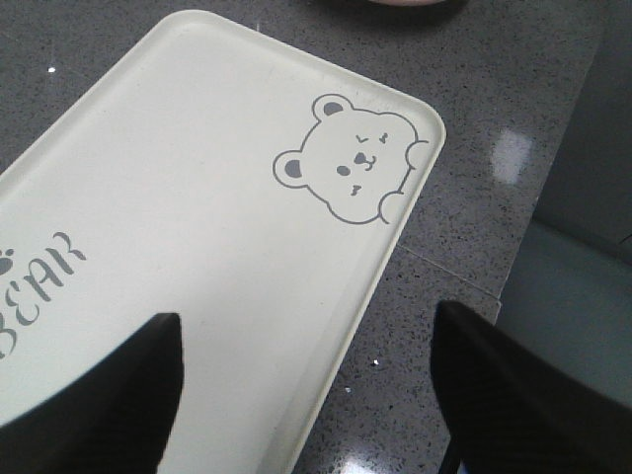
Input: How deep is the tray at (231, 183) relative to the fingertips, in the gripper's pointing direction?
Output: Depth-wise, along the approach, the tray at (231, 183) lies in front of the fingers by 25 centimetres.
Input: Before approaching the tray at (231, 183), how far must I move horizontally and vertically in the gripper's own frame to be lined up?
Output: In the end effector's frame, pointing the fingers straight at the tray at (231, 183) calls for a shift of 5 centimetres left and 4 centimetres down.
